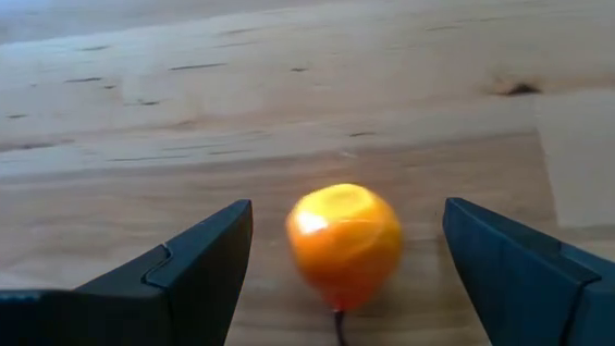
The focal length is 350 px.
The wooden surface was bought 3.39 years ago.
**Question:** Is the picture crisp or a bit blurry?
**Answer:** The picture is a bit blurry, with soft edges and little fine detail.

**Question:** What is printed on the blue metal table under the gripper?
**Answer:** The surface isn't blue metal; it looks like pale brown wood with dark streaks, and no print is visible on it.

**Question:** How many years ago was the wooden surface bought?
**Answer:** The wooden surface was bought 3.39 years ago.

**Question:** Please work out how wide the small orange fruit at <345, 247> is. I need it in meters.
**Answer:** 0.030 meters

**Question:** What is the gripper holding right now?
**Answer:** Nothing, its jaws are open

